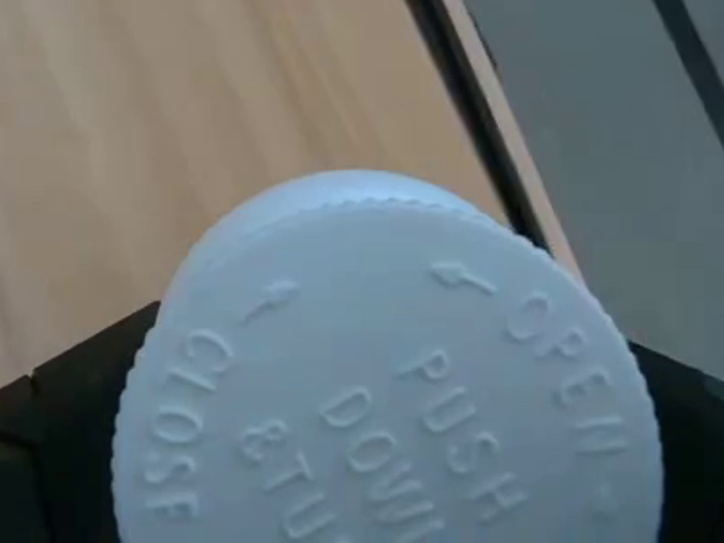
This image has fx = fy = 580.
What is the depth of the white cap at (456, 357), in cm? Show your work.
Real span ≈ 5.3 cm
Opposite edges: (138, 357), (631, 357)
Span in pixels = 631 - 138 = 493 px
Depth = focal length × real span / span in pixels = 580 × 5.3 / 493 = 6.2 cm
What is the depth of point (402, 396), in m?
0.062
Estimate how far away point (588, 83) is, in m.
1.224
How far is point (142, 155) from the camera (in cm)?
22.7
